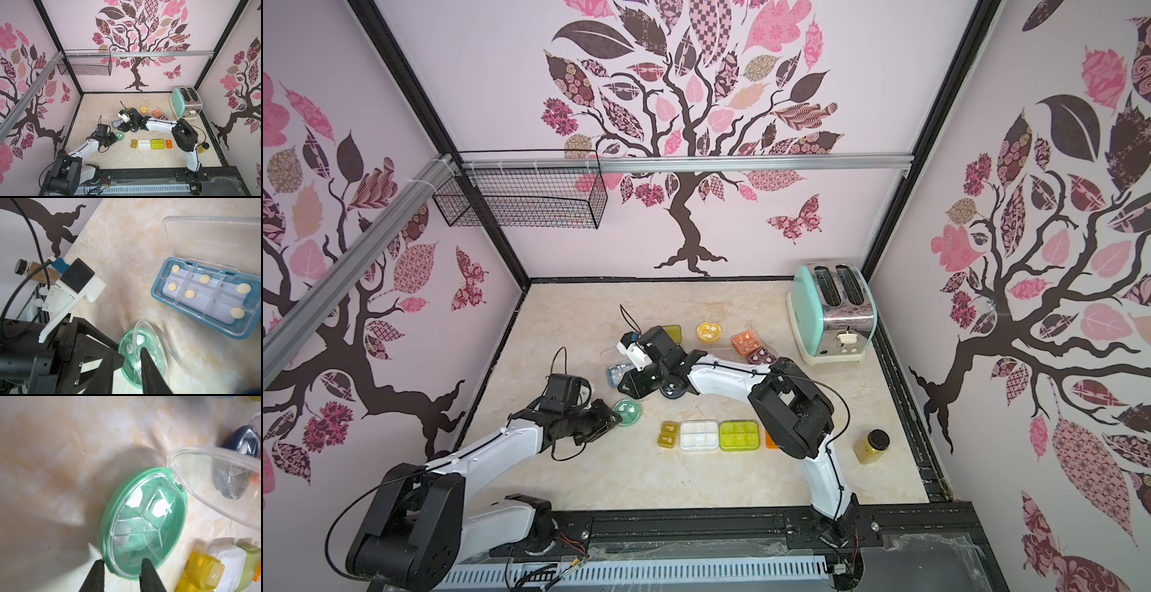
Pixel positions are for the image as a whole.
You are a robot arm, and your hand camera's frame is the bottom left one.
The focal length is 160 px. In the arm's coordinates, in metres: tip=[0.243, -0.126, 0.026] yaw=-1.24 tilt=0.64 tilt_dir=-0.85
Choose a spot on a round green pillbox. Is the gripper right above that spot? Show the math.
Round green pillbox: at (142, 520)
Spot straight below the gripper: (120, 571)
Gap right in the picture ≈ 0.024 m
Gap up in the picture ≈ 0.023 m
Picture right, in the arm's axes = (cos(yaw), sin(yaw)) = (cos(-1.24), sin(-1.24)) = (0.325, -0.946)
Picture up, in the arm's axes = (-sin(yaw), cos(yaw)) = (0.946, 0.325)
Move = gap right × picture right + gap up × picture up = 0.024 × (0.325, -0.946) + 0.023 × (0.946, 0.325) = (0.030, -0.015) m
New position = tip + move = (0.243, -0.126) + (0.030, -0.015) = (0.273, -0.141) m
Length of the move = √(0.030² + (-0.015)²) = 0.034 m
Lined up (within 0.02 m)? 0.034 ≥ 0.02, so no
